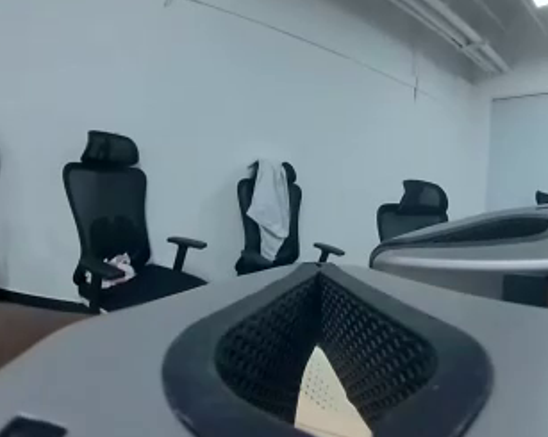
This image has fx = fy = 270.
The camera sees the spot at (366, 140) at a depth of 219.5cm.
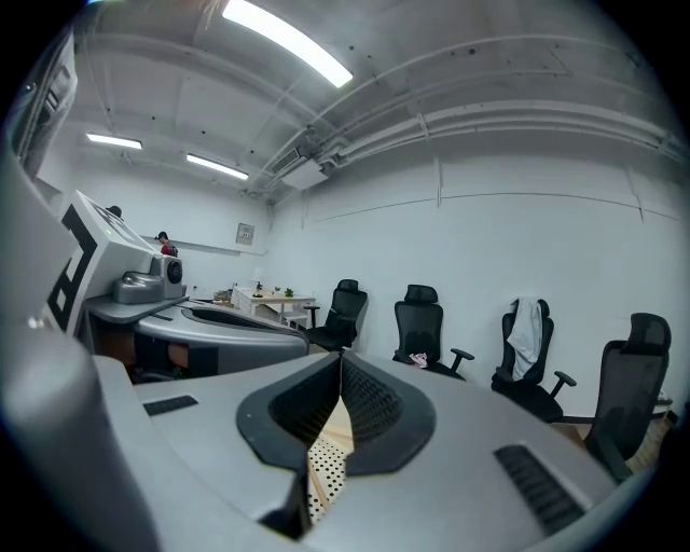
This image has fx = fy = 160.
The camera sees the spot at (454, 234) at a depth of 147.5cm.
